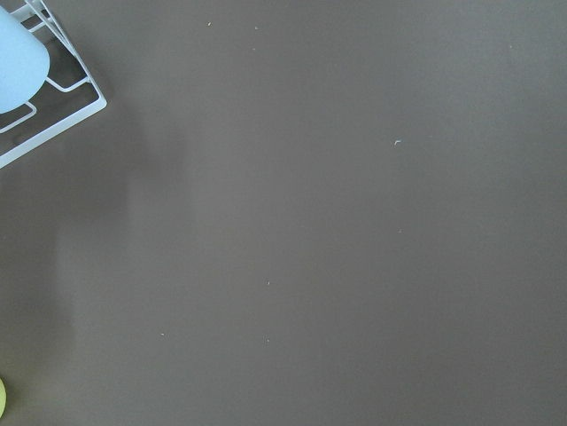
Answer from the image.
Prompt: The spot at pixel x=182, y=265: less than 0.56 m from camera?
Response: yes

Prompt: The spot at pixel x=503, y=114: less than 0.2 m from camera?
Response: no

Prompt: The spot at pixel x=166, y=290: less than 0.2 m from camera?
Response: no

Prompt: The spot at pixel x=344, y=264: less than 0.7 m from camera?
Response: yes

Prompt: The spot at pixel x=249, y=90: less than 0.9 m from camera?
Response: yes

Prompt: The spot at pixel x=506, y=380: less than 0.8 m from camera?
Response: yes

